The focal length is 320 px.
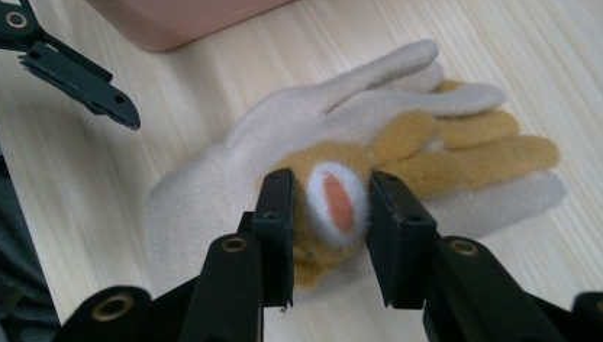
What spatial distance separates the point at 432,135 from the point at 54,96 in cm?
23.0

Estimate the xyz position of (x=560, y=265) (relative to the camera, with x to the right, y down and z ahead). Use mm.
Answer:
(154, 56, 188)

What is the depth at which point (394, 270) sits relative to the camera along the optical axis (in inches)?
2.86

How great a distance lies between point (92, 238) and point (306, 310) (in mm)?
135

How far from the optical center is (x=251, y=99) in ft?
0.670

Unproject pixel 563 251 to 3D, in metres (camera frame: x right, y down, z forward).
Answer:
(0.157, 0.048, 0.189)

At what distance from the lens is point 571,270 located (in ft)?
0.614

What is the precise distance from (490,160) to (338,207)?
67 millimetres

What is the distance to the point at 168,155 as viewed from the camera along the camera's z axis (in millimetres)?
197

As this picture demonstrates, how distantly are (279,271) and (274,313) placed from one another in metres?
0.124

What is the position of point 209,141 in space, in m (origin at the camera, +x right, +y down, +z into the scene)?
(-0.058, -0.019, 0.198)

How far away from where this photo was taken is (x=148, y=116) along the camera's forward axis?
0.659ft

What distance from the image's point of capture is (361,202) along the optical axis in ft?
0.308

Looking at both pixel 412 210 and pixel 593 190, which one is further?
pixel 593 190

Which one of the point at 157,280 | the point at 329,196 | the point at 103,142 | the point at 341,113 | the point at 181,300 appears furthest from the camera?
the point at 103,142

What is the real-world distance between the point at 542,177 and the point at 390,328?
11.3 cm

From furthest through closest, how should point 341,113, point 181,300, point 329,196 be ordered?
point 341,113 → point 329,196 → point 181,300

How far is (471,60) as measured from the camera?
0.212 meters

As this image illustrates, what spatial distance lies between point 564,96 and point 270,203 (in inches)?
9.07

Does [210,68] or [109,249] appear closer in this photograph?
[109,249]

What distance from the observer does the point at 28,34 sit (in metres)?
0.107

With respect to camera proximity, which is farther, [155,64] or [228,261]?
[155,64]

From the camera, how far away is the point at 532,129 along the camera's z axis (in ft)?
0.666
